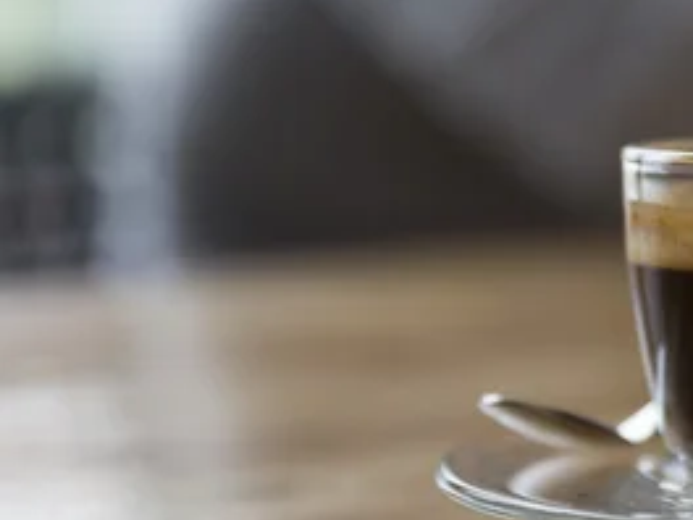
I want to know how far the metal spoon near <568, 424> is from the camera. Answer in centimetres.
About 58.7 cm

